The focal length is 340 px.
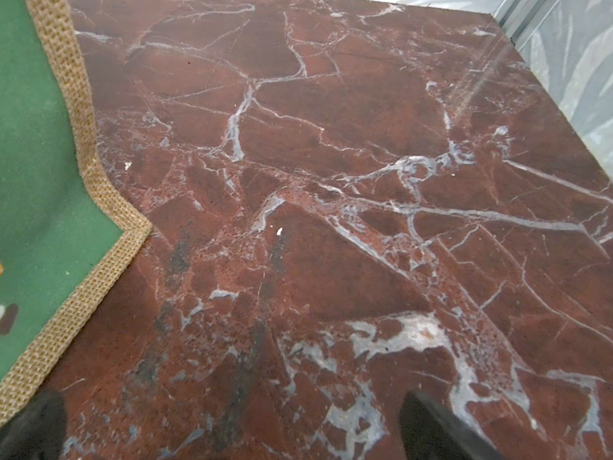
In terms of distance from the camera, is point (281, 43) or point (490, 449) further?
point (281, 43)

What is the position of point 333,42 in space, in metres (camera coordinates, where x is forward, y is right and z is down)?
(0.321, 0.023, -0.162)

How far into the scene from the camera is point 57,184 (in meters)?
0.129

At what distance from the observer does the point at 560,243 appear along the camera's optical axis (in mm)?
256

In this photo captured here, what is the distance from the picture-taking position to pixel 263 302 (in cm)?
17.8

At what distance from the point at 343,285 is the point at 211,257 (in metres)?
0.073

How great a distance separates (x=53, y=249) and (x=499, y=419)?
0.218m

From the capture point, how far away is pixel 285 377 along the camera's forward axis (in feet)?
0.536

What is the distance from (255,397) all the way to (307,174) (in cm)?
13.0

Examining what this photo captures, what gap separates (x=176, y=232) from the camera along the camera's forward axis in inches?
7.19

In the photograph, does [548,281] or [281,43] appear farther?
[281,43]

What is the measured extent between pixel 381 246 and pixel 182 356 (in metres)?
0.126

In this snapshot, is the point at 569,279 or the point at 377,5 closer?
the point at 569,279

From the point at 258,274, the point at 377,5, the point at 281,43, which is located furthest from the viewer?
the point at 377,5

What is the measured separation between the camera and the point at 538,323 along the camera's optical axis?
0.718ft

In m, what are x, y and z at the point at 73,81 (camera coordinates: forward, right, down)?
(0.111, -0.087, -0.052)

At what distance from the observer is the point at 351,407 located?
16.6cm

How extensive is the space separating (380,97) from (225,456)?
25.7cm

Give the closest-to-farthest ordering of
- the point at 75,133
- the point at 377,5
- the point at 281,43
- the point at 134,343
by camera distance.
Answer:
1. the point at 75,133
2. the point at 134,343
3. the point at 281,43
4. the point at 377,5

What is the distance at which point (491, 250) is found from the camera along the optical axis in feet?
0.779

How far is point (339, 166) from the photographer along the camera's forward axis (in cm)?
24.2

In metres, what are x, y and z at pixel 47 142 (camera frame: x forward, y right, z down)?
(0.113, -0.100, -0.031)

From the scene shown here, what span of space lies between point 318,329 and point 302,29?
263mm
